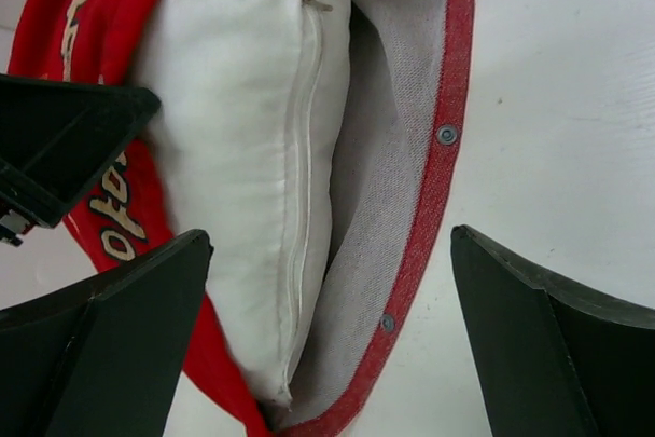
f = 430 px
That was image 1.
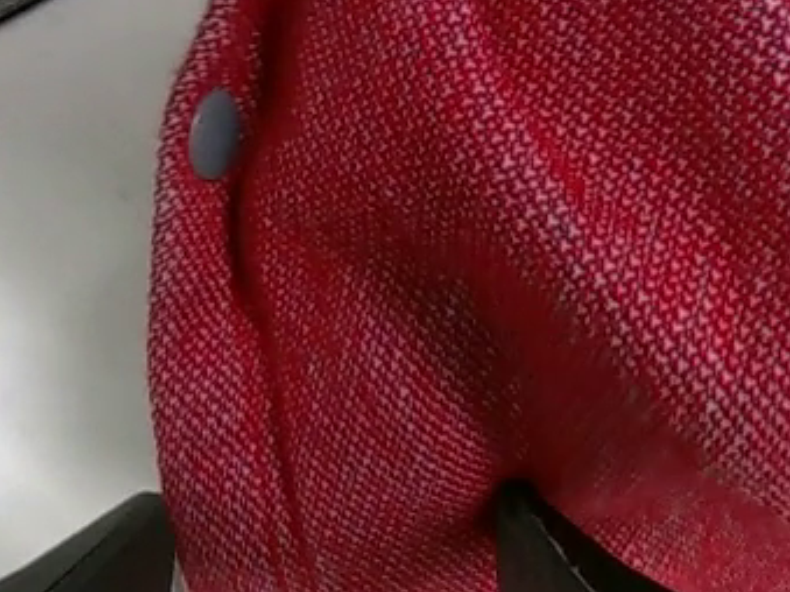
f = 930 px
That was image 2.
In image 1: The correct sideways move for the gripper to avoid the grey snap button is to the left.
